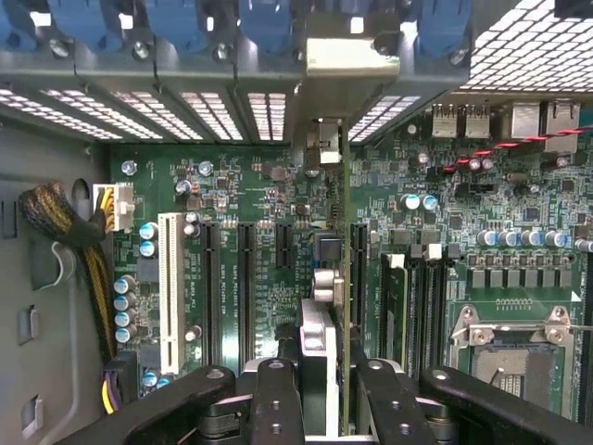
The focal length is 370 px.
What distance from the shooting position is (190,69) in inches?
3.71

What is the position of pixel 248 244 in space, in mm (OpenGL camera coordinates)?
(-26, -9, -200)

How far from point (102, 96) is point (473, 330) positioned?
21.5 cm

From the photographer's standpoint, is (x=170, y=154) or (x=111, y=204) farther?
(x=170, y=154)

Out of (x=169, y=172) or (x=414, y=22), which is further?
(x=169, y=172)

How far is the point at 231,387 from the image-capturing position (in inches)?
3.84

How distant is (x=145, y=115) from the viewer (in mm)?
137

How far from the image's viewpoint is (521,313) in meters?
0.215

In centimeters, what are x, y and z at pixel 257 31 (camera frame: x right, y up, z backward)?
(-0.9, 4.6, -8.6)

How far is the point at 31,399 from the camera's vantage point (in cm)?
14.9

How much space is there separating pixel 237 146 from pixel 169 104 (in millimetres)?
82

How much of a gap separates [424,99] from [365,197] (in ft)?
0.314

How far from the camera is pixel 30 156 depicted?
0.477ft

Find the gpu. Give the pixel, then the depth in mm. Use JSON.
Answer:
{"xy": [319, 343], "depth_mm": 119}

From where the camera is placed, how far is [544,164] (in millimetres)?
207

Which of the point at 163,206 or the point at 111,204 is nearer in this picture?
the point at 111,204

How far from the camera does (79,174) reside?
181 millimetres

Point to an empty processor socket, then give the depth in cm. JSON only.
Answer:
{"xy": [519, 357], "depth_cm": 21.4}
